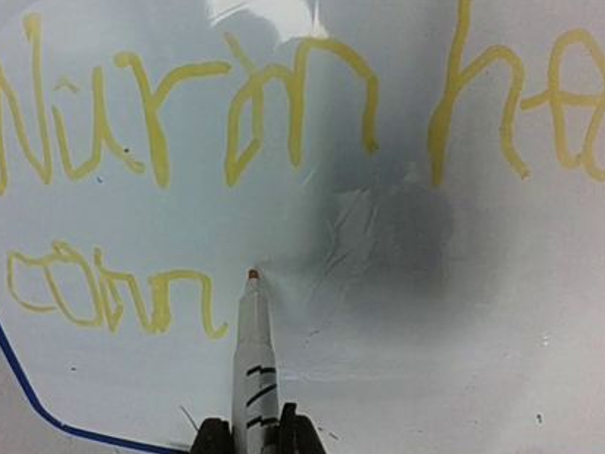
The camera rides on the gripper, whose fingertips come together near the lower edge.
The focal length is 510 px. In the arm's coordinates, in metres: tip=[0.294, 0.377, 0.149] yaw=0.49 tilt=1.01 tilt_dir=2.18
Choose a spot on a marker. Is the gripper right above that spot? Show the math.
Marker: at (255, 410)
Going straight down, the gripper lands at: (320, 444)
Error right in the image ≈ -0.001 m
Error up in the image ≈ 0.005 m
Image right, in the arm's axes = (cos(yaw), sin(yaw)) = (cos(0.49), sin(0.49)) = (0.882, 0.471)
Image up, in the arm's axes = (-sin(yaw), cos(yaw)) = (-0.471, 0.882)
Move = error right × image right + error up × image up = -0.001 × (0.882, 0.471) + 0.005 × (-0.471, 0.882) = (-0.003, 0.004) m
Target = tip + move = (0.294, 0.377) + (-0.003, 0.004) = (0.291, 0.381) m
Length of the move = √((-0.003)² + 0.004²) = 0.005 m
Lined up (within 0.02 m)? 0.005 < 0.02, so yes
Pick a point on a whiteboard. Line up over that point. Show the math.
Whiteboard: at (450, 117)
Going straight down, the gripper lands at: (320, 444)
Error right in the image ≈ 0.049 m
Error up in the image ≈ 0.071 m
Image right, in the arm's axes = (cos(yaw), sin(yaw)) = (cos(0.49), sin(0.49)) = (0.882, 0.471)
Image up, in the arm's axes = (-sin(yaw), cos(yaw)) = (-0.471, 0.882)
Move = error right × image right + error up × image up = 0.049 × (0.882, 0.471) + 0.071 × (-0.471, 0.882) = (0.010, 0.086) m
Target = tip + move = (0.294, 0.377) + (0.010, 0.086) = (0.304, 0.463) m
Length of the move = √(0.010² + 0.086²) = 0.087 m
Lined up to begin with (within 0.02 m)? 0.087 ≥ 0.02, so no
